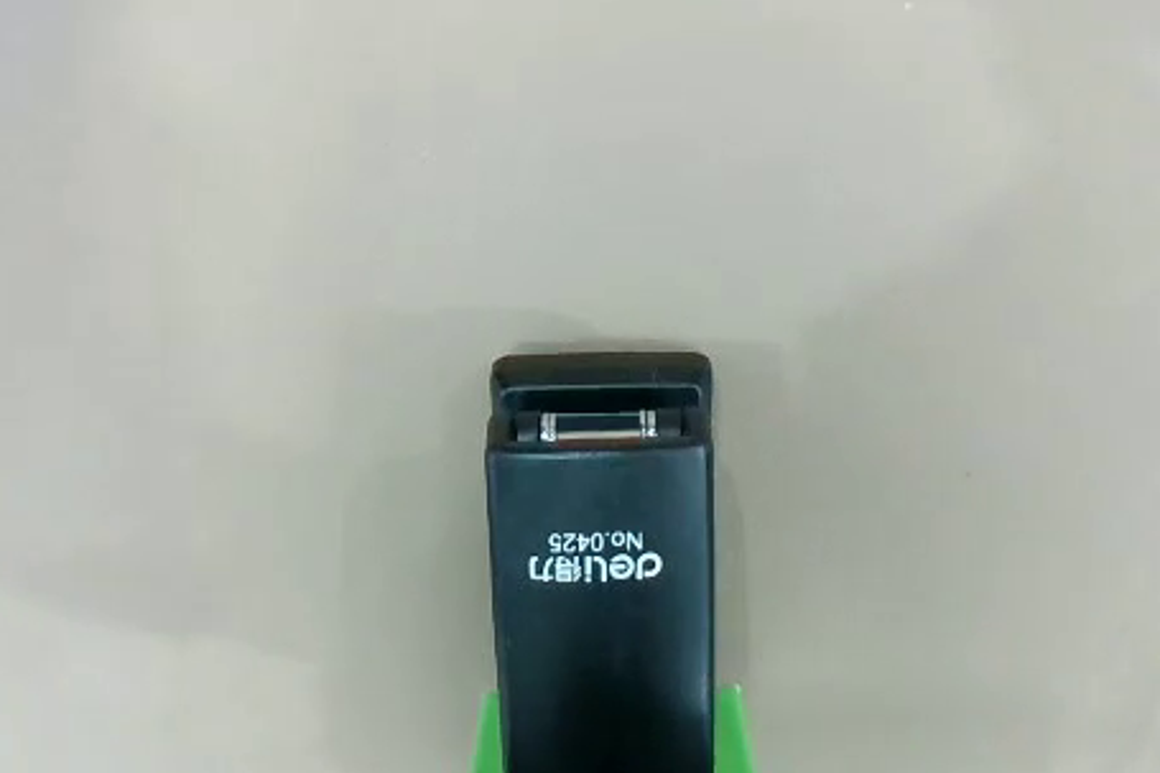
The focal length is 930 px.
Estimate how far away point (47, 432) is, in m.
0.159
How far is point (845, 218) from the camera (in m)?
0.124
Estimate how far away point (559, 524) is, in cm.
11.3
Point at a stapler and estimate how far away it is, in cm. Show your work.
Pixel: (600, 674)
Opposite edges: (501, 704), (715, 700)
Apparent span = √((715 − 501)² + (704 − 700)²) = 214 px
True span ≈ 2.8 cm
Depth = focal length × true span ÷ apparent span = 930 × 2.8 ÷ 214 = 12.2 cm
